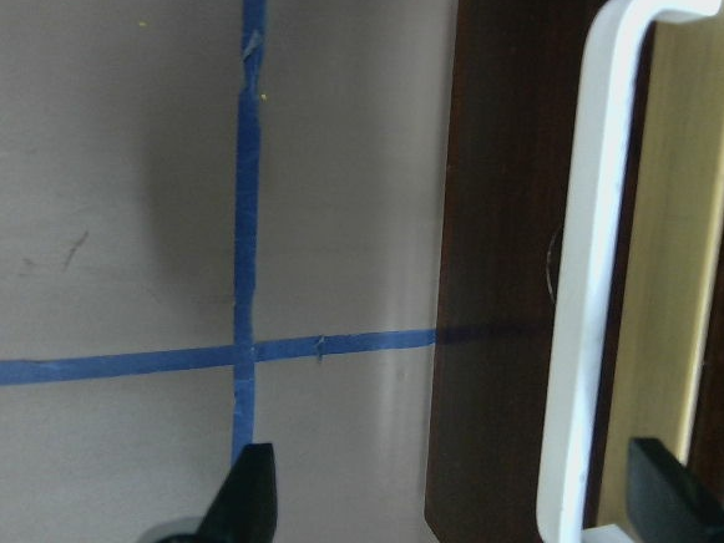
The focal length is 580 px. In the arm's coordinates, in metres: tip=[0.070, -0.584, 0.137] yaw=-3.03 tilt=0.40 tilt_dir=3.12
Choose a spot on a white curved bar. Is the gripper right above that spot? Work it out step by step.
White curved bar: at (621, 23)
Going straight down, the gripper lands at: (316, 319)
Gap right in the picture ≈ 0.041 m
Gap up in the picture ≈ 0.112 m
Picture right, in the arm's axes = (cos(yaw), sin(yaw)) = (cos(-3.03), sin(-3.03)) = (-0.994, -0.111)
Picture up, in the arm's axes = (-sin(yaw), cos(yaw)) = (0.111, -0.994)
Move = gap right × picture right + gap up × picture up = 0.041 × (-0.994, -0.111) + 0.112 × (0.111, -0.994) = (-0.028, -0.116) m
Target = tip + move = (0.070, -0.584) + (-0.028, -0.116) = (0.042, -0.700) m
Distance to move = √((-0.028)² + (-0.116)²) = 0.119 m
Lined up (within 0.02 m)? 0.119 ≥ 0.02, so no
